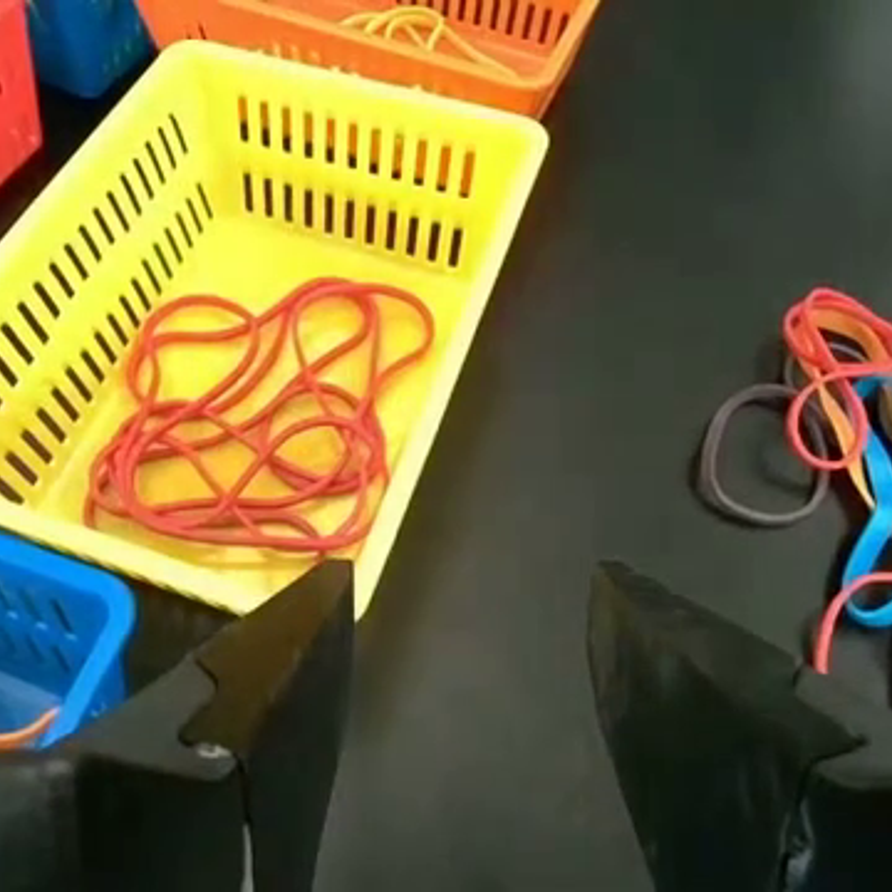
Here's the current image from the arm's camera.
hand move to the yellow basket at (526, 152): right: 0.9in, up: 2.3in, forward: 5.2in
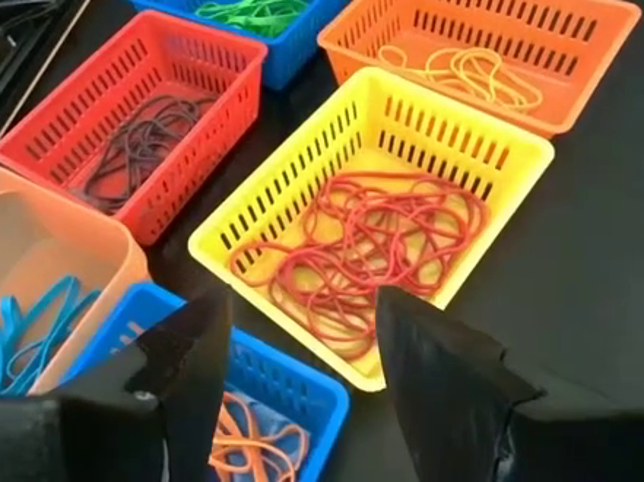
hand move to the orange basket at (478, 37): right: 5.6in, up: 2.6in, forward: 10.4in
